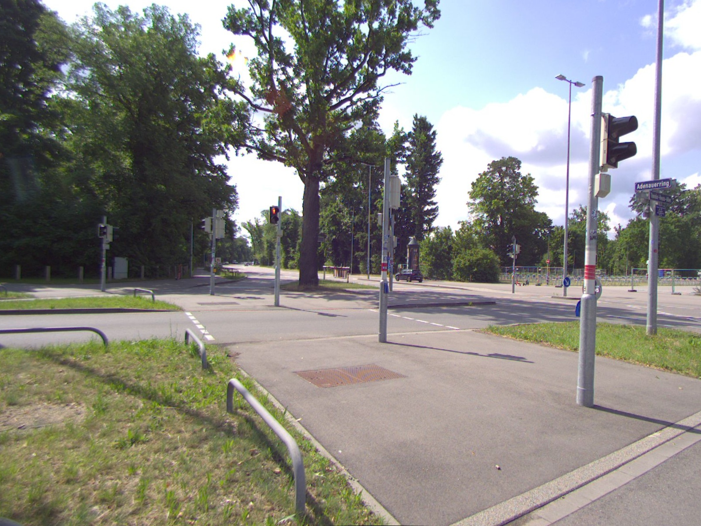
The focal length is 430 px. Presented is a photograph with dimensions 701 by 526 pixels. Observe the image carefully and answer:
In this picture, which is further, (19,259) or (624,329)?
(19,259)

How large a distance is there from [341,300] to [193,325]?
262 inches

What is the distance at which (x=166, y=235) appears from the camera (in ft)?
132

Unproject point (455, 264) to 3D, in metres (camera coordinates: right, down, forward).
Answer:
(13.31, 0.24, 53.40)

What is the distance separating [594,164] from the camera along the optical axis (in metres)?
4.54

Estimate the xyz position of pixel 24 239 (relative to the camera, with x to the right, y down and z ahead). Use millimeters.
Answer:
(-18957, -1282, 26630)

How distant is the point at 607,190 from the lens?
14.5ft

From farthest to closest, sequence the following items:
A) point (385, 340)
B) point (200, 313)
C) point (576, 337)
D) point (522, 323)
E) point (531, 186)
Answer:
point (531, 186), point (200, 313), point (522, 323), point (385, 340), point (576, 337)

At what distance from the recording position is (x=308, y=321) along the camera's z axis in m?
10.4

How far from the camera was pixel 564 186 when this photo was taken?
24432 millimetres

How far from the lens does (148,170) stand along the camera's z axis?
27.7m

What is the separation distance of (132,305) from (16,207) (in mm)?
20944

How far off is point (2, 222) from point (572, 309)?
3192 centimetres

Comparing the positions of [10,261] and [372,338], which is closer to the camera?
[372,338]

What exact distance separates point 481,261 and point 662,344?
4460cm

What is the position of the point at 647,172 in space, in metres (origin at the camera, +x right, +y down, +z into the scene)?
(6.67, -1.94, 9.26)

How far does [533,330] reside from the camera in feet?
30.2

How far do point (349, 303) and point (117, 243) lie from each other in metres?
21.5

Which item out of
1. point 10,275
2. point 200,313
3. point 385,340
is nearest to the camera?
point 385,340

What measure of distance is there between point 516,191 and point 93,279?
229ft

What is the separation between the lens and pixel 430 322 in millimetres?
10895

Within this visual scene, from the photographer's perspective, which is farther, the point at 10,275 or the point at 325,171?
the point at 10,275

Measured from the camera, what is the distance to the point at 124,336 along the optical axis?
705 cm
